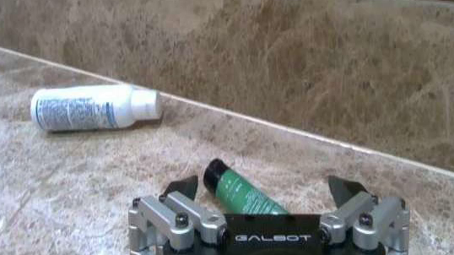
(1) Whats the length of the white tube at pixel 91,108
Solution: 14.1 cm
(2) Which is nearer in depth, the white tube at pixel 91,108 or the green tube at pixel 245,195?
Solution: The green tube
